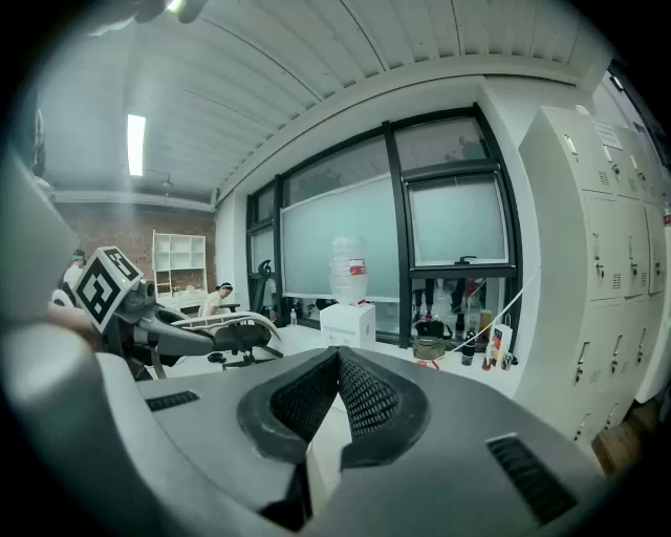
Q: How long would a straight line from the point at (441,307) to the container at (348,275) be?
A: 1.00 m
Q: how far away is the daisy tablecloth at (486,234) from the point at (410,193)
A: I can't see the daisy tablecloth here.
